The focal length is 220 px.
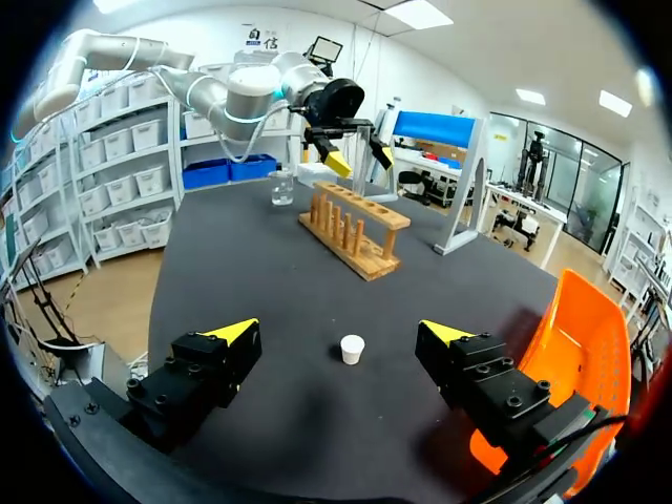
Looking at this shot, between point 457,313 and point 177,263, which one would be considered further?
point 177,263

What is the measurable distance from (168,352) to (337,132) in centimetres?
40.0

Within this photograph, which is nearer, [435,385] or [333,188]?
[435,385]

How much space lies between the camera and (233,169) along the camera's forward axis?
1605mm

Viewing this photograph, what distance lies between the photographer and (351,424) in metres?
0.138

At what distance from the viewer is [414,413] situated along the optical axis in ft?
0.475

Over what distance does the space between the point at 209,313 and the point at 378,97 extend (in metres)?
3.295

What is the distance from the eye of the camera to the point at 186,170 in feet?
4.823

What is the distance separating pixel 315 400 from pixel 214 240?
0.350 meters

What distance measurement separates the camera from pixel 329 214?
38.5 centimetres

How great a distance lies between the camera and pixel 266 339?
0.212 m

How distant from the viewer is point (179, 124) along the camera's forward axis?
4.022 feet

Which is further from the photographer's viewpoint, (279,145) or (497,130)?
(497,130)

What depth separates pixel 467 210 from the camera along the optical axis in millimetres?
3217

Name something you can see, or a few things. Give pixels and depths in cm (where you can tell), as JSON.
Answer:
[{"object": "small white stopper", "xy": [351, 350], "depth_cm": 18.1}, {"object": "clear beaker", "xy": [281, 186]}]

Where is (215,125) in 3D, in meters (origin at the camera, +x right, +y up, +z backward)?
(-0.287, 0.275, -0.396)

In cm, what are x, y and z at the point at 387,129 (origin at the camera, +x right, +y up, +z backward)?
(11.2, 27.5, -46.8)

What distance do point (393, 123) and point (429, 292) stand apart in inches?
15.58
